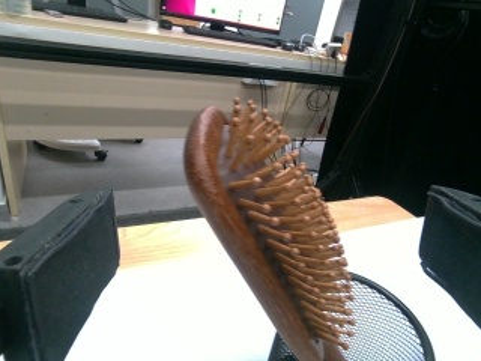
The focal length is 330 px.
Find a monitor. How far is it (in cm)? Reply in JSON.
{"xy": [254, 15], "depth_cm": 158.0}
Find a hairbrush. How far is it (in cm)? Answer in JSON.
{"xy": [262, 206], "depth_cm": 11.7}
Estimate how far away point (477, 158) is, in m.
1.196
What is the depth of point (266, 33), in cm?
164.4
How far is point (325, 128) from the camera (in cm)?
168.0
